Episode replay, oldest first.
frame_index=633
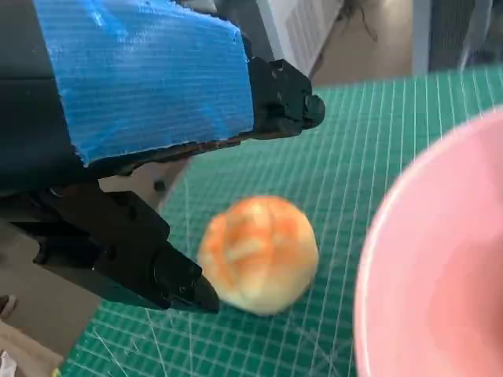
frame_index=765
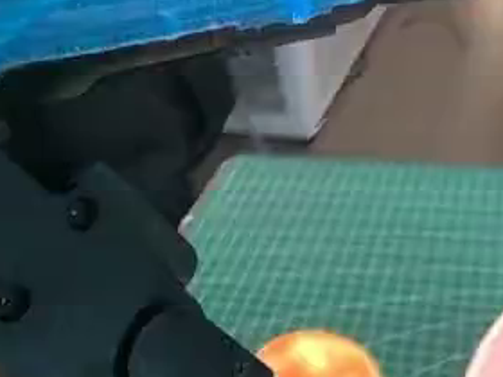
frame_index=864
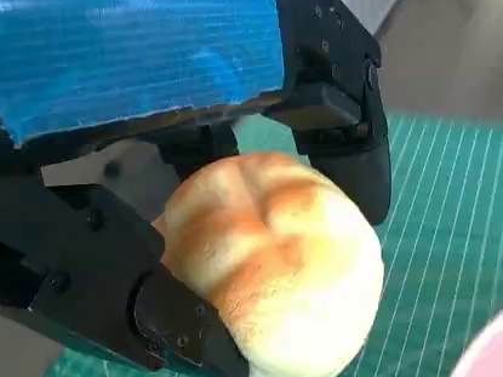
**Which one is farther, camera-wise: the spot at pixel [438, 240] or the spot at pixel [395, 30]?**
The spot at pixel [395, 30].

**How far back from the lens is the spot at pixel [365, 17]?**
1566 mm.

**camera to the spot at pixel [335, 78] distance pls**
126 mm.

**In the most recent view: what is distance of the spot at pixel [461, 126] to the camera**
359 mm.

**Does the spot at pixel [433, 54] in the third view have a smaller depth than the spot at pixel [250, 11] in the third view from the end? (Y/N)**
N.

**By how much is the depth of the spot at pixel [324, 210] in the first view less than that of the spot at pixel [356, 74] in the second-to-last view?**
1662 mm.

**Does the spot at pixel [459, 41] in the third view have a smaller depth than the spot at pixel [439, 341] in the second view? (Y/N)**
N.

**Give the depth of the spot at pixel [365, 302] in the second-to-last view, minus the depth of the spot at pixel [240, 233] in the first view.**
219 mm.

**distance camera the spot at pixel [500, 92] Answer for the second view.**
1700 mm.

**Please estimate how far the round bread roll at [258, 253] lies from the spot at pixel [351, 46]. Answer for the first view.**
1767 mm.

